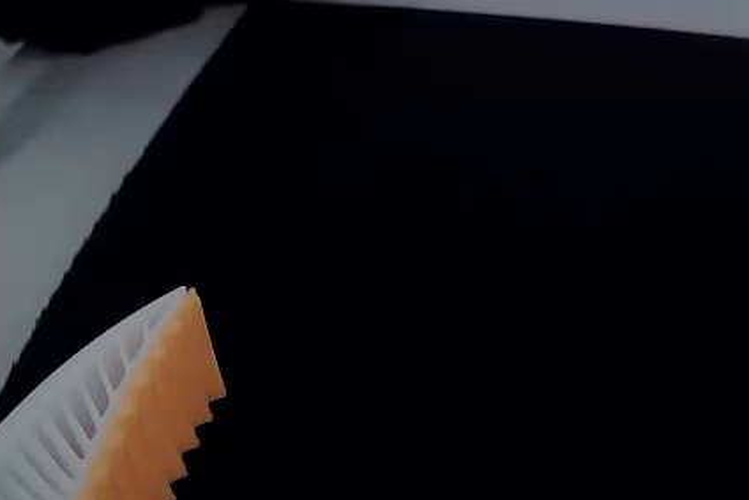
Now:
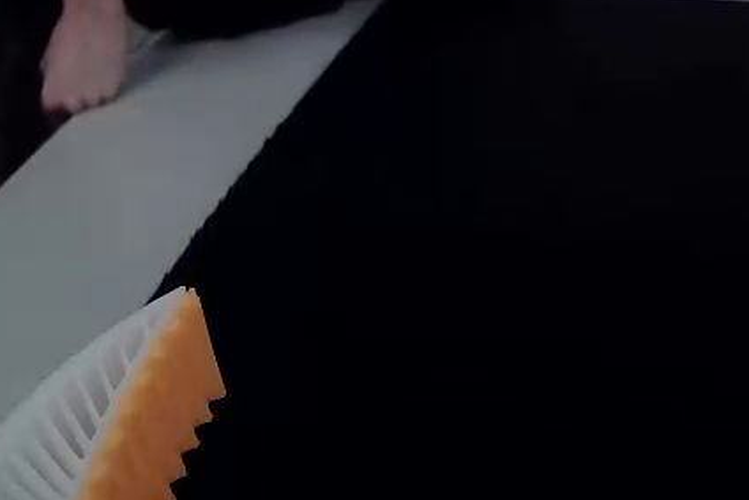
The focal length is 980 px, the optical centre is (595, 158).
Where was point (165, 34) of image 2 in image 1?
[21, 47]
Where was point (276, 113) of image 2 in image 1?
[129, 152]
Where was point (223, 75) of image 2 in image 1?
[79, 99]
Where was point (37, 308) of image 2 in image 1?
out of view
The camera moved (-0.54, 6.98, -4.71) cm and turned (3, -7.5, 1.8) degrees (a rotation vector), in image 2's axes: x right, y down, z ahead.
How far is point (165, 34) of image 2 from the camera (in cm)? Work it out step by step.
In image 1: (21, 47)
Lens distortion: too large to triangulate
Depth ≈ 85.3 cm
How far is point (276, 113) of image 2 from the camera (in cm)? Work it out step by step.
In image 1: (129, 152)
Lens distortion: too large to triangulate
Depth ≈ 68.3 cm
